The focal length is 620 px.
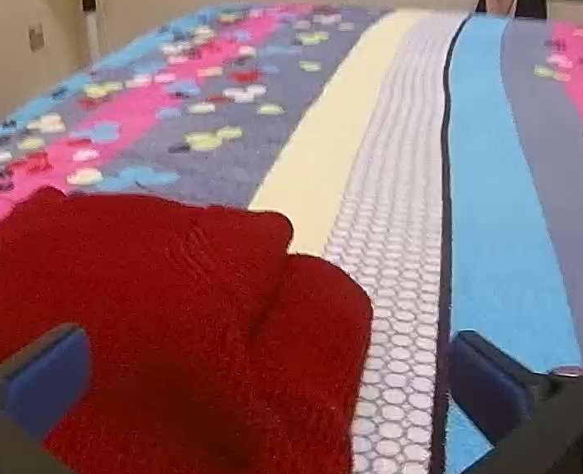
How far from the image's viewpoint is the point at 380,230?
58.5cm

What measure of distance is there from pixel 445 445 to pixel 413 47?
1041 mm

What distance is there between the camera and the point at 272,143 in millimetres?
783

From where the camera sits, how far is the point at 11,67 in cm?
202.1

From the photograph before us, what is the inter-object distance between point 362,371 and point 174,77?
2.622ft

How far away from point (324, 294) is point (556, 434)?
0.333m

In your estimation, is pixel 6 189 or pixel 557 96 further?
pixel 557 96

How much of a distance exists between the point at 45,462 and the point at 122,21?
7.927 ft

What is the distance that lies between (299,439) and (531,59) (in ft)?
3.683

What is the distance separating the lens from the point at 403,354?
1.385 feet

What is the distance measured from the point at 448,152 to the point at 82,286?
538 millimetres

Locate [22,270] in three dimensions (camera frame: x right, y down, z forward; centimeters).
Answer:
(-16.5, 2.2, 35.8)

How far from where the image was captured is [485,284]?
49.8 centimetres

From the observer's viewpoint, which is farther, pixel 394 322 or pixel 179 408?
pixel 394 322

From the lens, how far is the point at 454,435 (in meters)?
0.355

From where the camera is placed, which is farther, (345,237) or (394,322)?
(345,237)

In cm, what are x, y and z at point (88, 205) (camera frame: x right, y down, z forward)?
(-15.5, -2.3, 45.7)

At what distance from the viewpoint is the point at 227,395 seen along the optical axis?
0.274 metres

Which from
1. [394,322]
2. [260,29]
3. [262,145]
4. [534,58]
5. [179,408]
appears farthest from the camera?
[260,29]

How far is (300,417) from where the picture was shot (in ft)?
0.947

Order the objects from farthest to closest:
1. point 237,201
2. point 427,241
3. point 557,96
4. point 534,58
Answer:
point 534,58 → point 557,96 → point 237,201 → point 427,241

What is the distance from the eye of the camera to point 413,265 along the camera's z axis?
527 millimetres

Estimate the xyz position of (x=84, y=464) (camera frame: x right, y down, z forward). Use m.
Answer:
(-0.090, 0.102, 0.251)
